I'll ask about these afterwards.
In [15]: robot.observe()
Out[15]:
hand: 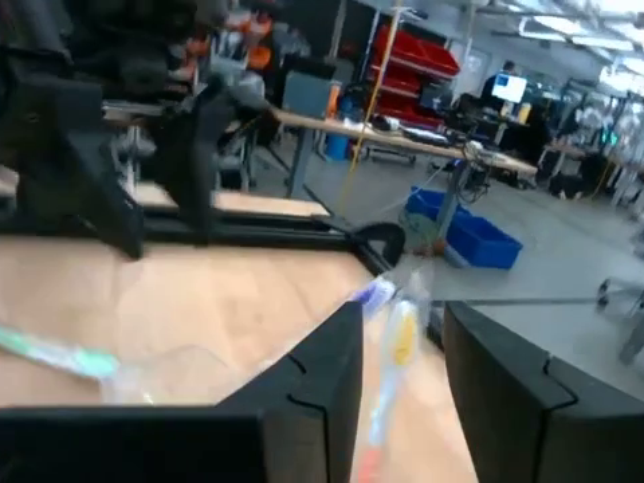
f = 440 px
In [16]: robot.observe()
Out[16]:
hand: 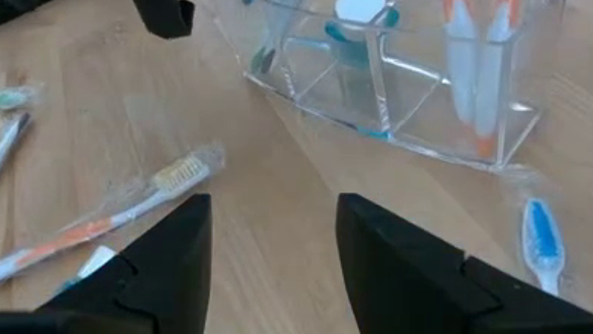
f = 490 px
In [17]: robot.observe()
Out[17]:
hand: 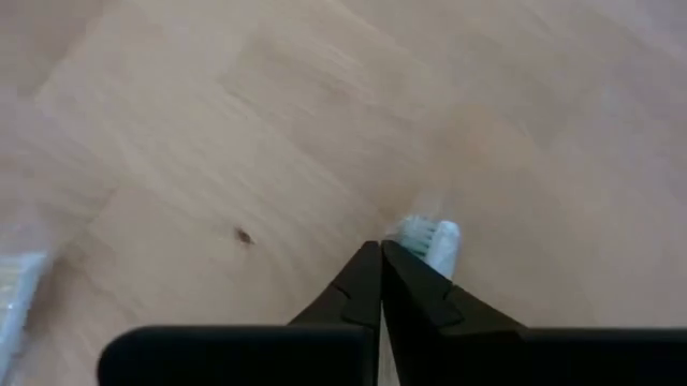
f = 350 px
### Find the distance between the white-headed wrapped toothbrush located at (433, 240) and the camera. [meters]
0.10

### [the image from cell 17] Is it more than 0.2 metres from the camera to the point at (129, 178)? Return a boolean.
False

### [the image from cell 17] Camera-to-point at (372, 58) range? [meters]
0.10

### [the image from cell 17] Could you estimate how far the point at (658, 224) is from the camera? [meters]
0.09

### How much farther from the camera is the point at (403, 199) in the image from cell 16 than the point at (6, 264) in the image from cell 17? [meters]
0.15

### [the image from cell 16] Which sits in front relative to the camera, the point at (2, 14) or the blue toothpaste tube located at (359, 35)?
blue toothpaste tube located at (359, 35)

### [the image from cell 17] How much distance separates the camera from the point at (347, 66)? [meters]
0.10

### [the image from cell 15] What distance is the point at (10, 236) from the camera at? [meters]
0.45

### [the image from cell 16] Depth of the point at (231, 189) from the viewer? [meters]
0.28

